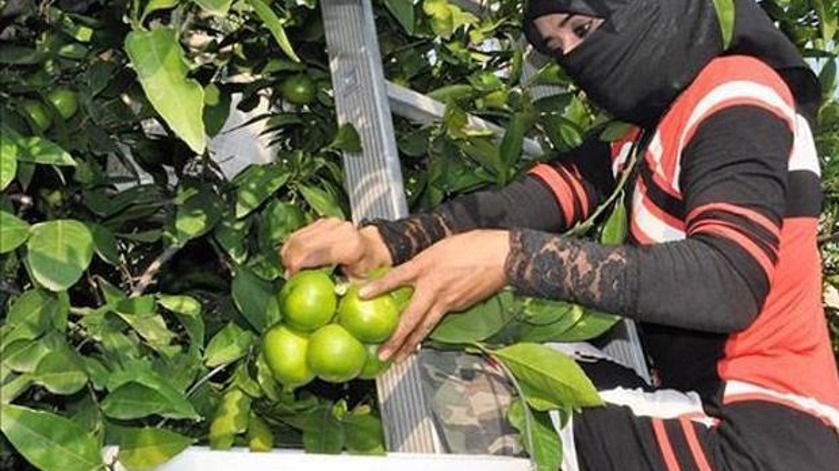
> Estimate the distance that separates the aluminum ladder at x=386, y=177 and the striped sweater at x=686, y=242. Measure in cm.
41 centimeters.
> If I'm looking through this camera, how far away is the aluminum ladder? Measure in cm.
217 centimeters.
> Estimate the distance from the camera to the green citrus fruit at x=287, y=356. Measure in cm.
180 centimeters.
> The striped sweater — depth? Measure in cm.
193 centimeters.
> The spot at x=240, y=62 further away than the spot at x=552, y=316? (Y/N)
Y.
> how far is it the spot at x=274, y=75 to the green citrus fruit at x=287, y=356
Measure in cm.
65 centimeters.
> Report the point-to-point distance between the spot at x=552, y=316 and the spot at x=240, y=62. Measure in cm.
63 centimeters.
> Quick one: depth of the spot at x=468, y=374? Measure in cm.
212 centimeters.
